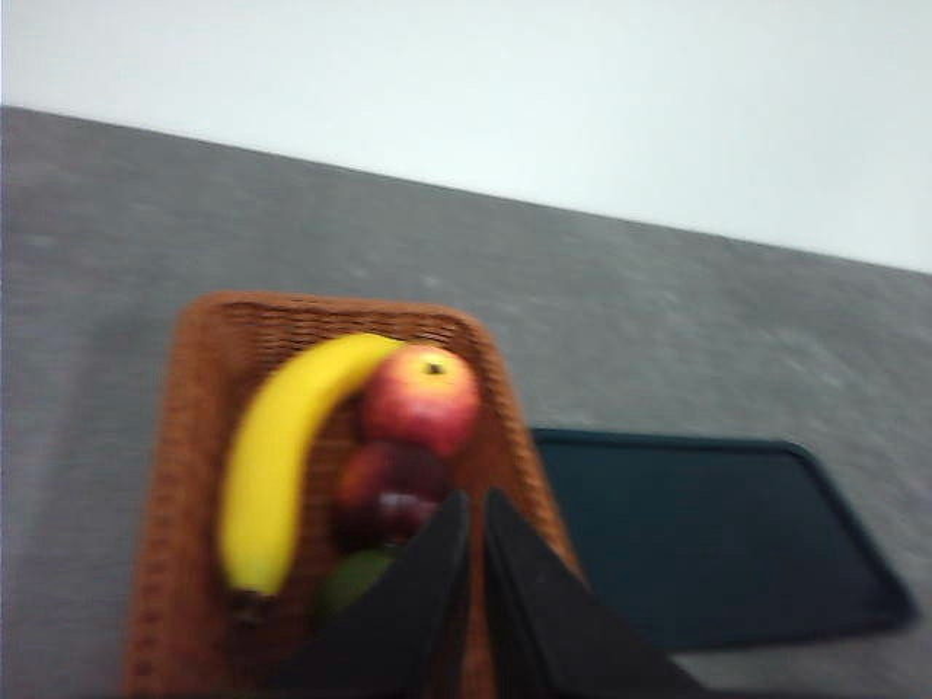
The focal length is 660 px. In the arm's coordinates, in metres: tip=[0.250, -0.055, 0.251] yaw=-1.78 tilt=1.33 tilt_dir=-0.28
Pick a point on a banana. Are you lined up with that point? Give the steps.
Banana: at (280, 453)
Where the gripper would land if lowered straight down: below the picture
Offset right in the picture ≈ -0.063 m
Offset up in the picture ≈ 0.169 m
Picture right, in the arm's axes = (cos(yaw), sin(yaw)) = (cos(-1.78), sin(-1.78)) = (-0.208, -0.978)
Picture up, in the arm's axes = (-sin(yaw), cos(yaw)) = (0.978, -0.208)
Move = offset right · picture right + offset up · picture up = -0.063 · (-0.208, -0.978) + 0.169 · (0.978, -0.208) = (0.178, 0.026) m
Goal = tip + move = (0.250, -0.055) + (0.178, 0.026) = (0.428, -0.029) m
Distance to move = √(0.178² + 0.026²) = 0.180 m
Lined up (within 0.02 m)? 0.180 ≥ 0.02, so no
